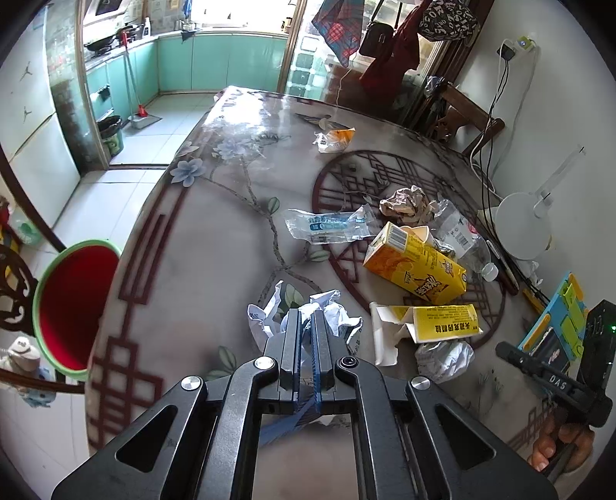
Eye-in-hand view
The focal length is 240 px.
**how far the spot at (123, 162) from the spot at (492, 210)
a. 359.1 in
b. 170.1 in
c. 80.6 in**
c. 80.6 in

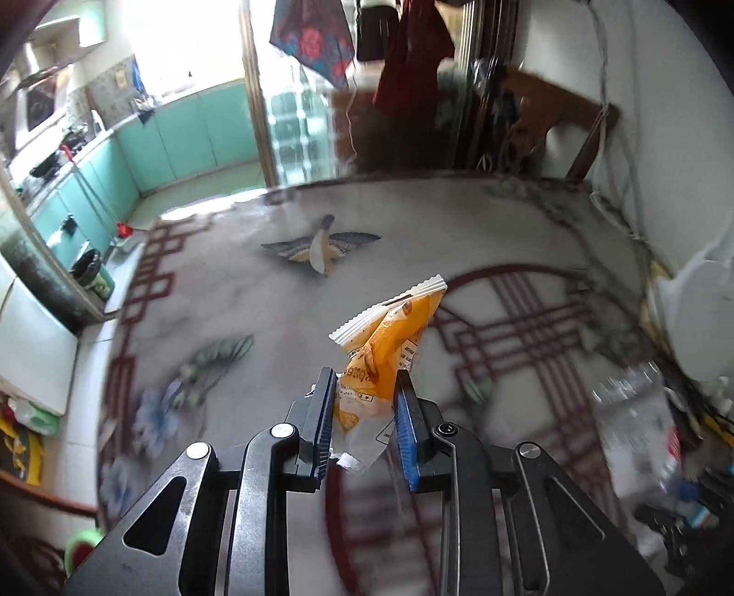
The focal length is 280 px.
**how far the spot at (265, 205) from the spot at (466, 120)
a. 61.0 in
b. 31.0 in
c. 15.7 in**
b. 31.0 in

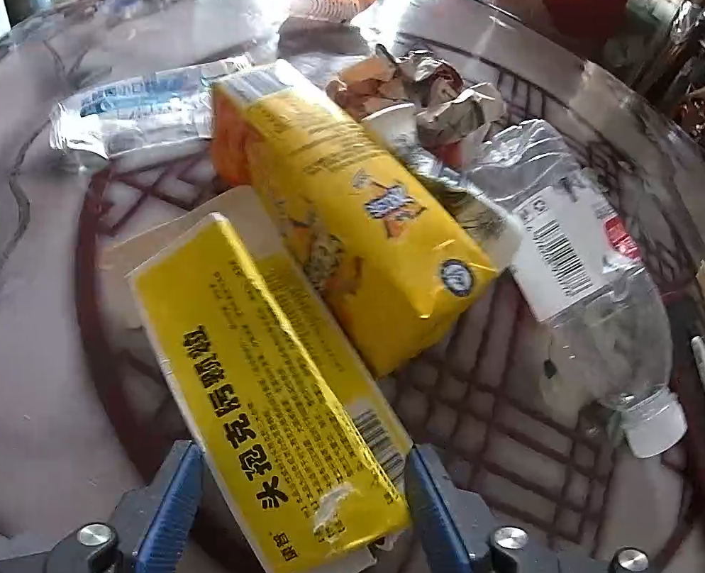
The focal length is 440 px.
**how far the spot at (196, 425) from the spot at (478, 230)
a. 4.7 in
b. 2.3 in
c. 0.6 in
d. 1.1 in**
a. 4.7 in

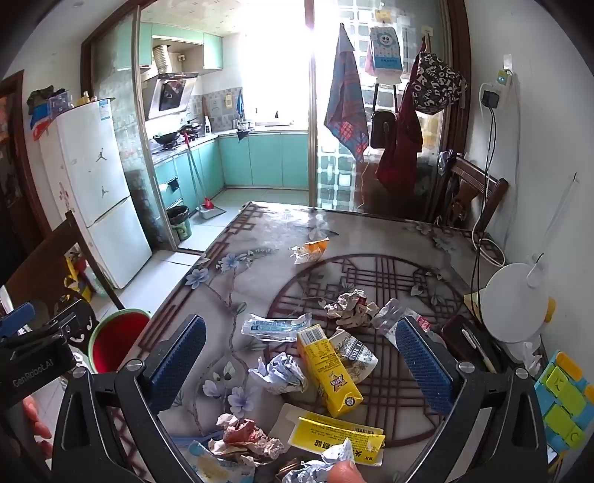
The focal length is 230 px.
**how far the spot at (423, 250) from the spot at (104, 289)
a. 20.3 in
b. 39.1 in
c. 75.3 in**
b. 39.1 in

